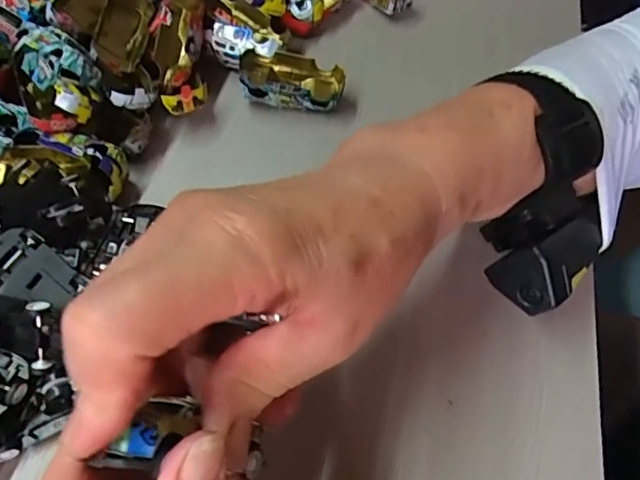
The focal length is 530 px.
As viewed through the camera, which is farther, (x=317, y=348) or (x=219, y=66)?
(x=219, y=66)

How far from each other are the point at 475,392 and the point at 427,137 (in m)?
0.123

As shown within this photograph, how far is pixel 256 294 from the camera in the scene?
5.55 inches

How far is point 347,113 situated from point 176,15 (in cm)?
12.7

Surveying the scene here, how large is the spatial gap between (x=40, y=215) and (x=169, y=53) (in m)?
0.136

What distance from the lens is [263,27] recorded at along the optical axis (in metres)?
0.364

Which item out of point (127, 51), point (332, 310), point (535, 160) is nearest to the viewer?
point (332, 310)

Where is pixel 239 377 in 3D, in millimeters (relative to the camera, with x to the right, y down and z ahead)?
(-24, 41, 160)

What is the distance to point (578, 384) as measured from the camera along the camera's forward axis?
243mm

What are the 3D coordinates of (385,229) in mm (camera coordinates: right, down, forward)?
(20, -3, 165)

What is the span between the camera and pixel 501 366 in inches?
9.84

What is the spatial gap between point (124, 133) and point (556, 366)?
267 millimetres

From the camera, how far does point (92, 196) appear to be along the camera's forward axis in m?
0.278

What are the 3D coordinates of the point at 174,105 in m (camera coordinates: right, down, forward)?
(-0.085, -0.078, 0.311)

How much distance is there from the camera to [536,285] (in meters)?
0.236

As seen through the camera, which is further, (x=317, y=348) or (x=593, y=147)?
(x=593, y=147)

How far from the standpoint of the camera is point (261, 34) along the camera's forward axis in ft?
1.184

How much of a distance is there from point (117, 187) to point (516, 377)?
0.731 feet

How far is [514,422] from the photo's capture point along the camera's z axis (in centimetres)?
24.0

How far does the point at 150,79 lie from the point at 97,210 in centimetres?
9.6

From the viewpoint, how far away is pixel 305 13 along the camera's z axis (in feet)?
1.208

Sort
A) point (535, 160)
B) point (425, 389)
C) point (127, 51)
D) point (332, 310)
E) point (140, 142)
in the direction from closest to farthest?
point (332, 310) → point (535, 160) → point (425, 389) → point (140, 142) → point (127, 51)

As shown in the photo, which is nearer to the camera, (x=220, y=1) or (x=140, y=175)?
(x=140, y=175)
